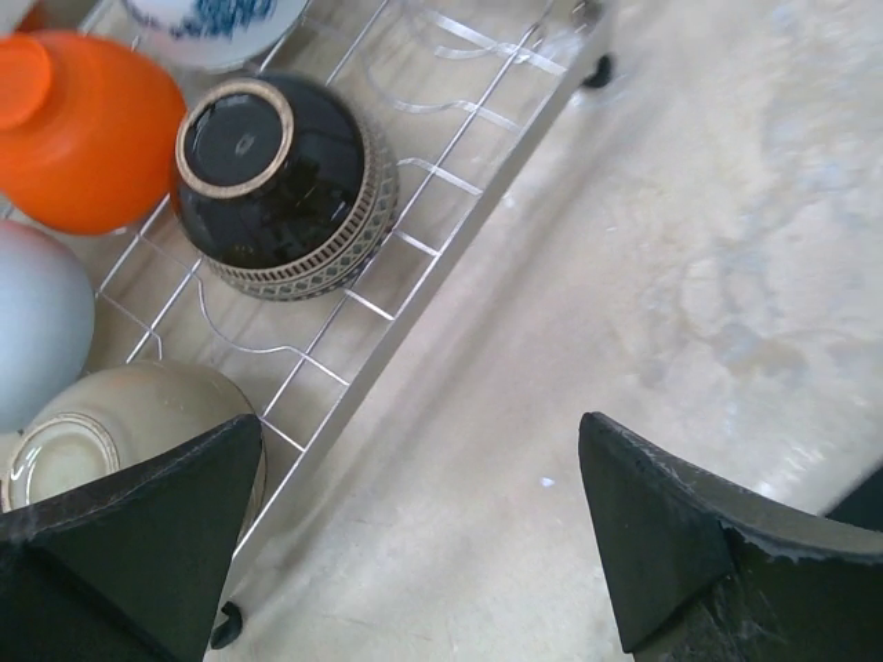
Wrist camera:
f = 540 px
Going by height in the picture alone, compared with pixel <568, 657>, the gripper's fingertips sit higher.
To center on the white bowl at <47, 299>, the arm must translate left.
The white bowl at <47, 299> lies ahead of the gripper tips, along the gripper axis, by 11.0 cm.
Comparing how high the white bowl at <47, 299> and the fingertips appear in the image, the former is higher.
